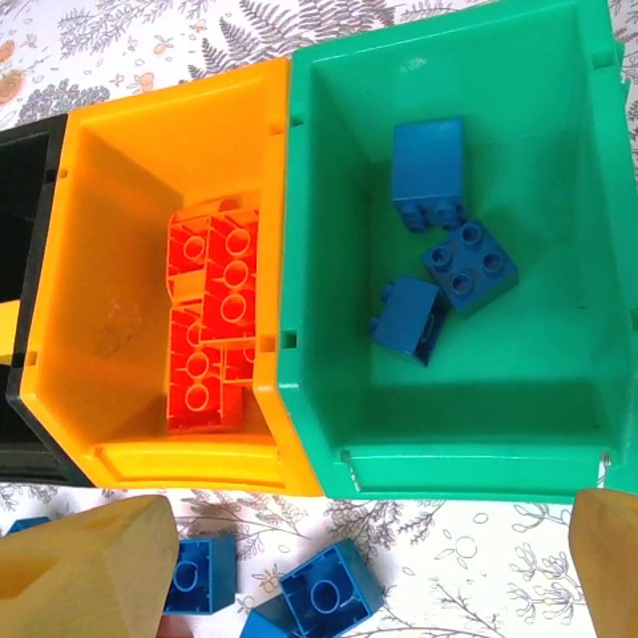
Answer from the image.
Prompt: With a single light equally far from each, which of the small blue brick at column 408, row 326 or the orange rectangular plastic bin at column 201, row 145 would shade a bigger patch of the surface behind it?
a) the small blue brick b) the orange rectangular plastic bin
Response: b

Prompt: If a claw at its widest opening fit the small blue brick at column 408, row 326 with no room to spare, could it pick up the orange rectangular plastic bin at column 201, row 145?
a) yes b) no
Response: b

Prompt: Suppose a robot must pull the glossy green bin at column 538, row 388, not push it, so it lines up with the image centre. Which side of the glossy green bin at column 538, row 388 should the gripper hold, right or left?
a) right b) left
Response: b

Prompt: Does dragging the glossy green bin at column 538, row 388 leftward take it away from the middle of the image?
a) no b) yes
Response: a

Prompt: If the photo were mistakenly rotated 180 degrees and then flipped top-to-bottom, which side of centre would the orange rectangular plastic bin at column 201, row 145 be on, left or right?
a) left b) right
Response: b

